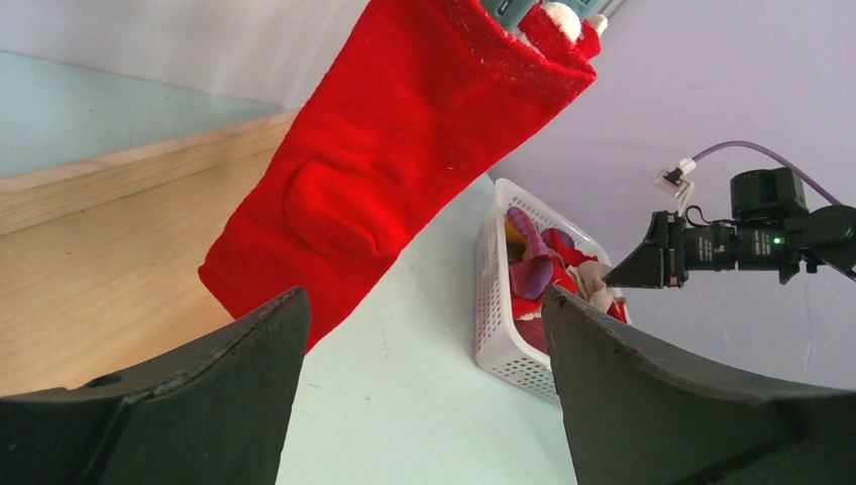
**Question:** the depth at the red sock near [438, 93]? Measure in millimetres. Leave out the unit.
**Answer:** 175

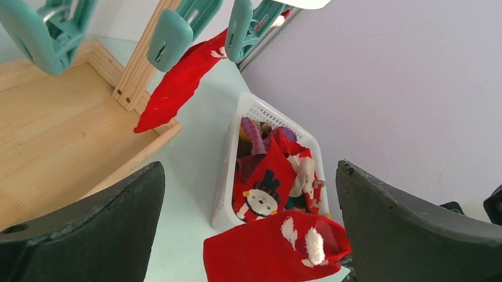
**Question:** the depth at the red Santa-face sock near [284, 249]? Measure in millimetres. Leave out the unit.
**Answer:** 309

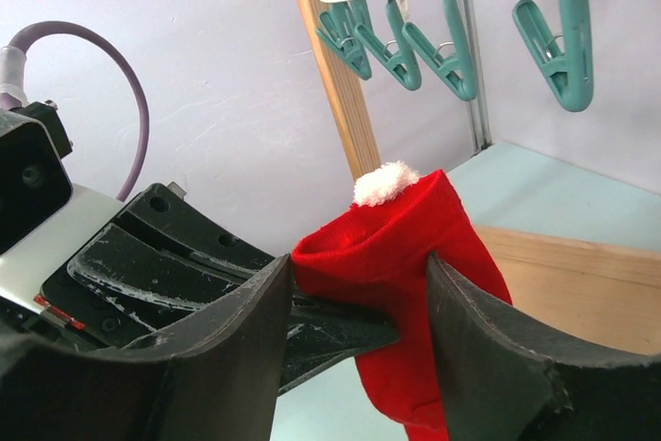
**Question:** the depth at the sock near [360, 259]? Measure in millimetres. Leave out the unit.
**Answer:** 137

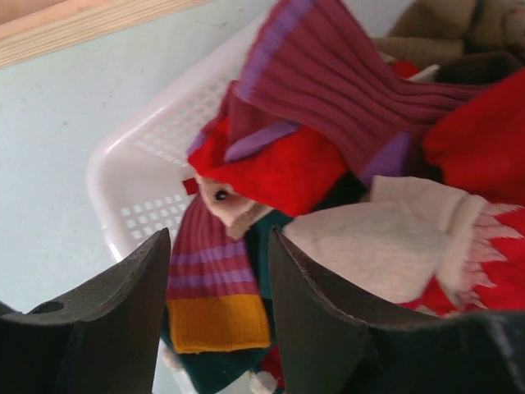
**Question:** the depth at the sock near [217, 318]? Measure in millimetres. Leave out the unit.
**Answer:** 259

